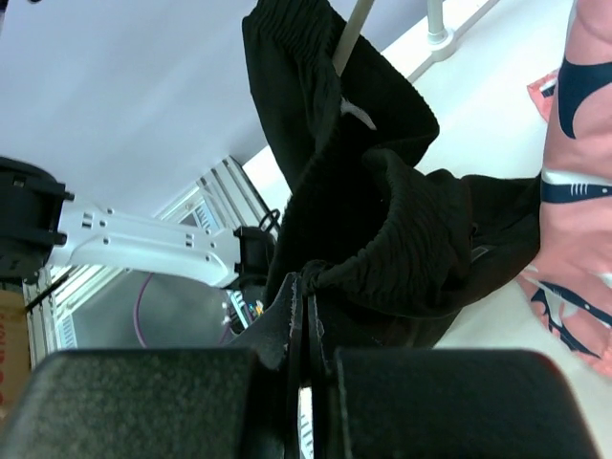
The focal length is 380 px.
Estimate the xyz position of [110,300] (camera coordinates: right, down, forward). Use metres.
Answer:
(-0.398, 0.134, 0.743)

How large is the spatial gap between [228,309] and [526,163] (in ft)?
1.656

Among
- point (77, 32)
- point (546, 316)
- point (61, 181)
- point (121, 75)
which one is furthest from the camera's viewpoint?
point (61, 181)

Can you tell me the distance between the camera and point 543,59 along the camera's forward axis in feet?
1.876

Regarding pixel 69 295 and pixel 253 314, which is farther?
pixel 69 295

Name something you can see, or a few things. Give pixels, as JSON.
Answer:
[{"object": "black shorts", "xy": [382, 191]}]

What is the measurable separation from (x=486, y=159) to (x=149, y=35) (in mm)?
522

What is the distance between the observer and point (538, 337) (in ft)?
1.439

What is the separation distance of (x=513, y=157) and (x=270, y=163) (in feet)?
1.347

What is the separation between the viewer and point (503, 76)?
1.934 feet

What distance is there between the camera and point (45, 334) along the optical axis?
2.558ft

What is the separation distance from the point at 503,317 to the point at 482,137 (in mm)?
272

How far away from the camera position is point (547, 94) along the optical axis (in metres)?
0.548

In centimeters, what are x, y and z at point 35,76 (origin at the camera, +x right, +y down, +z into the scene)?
(-36.9, -21.1, 49.9)

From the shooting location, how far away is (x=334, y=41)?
199mm

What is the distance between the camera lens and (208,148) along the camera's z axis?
73.0 centimetres

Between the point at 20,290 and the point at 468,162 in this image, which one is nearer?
the point at 468,162

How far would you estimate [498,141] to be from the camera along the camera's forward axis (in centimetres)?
55.2
